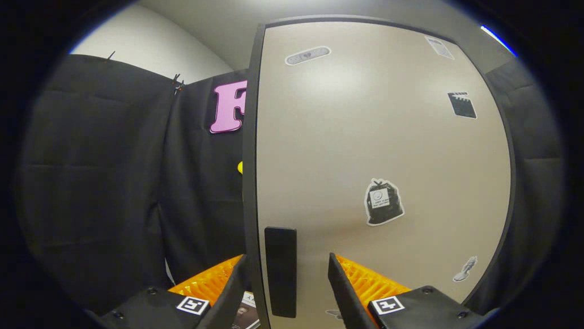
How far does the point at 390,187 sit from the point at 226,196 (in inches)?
33.04

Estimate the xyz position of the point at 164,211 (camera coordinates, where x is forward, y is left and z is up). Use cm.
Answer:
(82.6, 74.2, -29.1)

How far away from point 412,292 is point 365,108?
0.636 feet

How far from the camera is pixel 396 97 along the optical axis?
0.173 metres

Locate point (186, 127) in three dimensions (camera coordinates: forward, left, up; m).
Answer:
(0.940, 0.633, 0.265)

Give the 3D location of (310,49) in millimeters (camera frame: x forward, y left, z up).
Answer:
(205, -26, 183)

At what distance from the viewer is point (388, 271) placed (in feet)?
0.494

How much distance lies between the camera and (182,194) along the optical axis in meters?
0.856

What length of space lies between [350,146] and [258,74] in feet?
0.543

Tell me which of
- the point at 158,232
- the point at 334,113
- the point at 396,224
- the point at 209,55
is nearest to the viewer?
the point at 396,224

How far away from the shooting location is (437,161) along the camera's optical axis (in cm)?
15.4

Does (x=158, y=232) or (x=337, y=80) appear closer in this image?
(x=337, y=80)

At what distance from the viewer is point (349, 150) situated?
181 mm

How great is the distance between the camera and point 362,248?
16.3 centimetres

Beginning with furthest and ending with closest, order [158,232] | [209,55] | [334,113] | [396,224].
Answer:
[209,55] → [158,232] → [334,113] → [396,224]

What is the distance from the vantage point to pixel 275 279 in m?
0.161

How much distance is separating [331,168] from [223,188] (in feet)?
2.640

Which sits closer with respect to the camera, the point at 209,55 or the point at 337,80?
the point at 337,80

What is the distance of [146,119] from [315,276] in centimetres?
121.0

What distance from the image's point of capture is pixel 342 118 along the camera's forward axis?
18.7 centimetres

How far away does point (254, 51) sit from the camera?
0.749 feet

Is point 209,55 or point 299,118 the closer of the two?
point 299,118

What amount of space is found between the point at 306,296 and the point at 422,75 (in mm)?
358
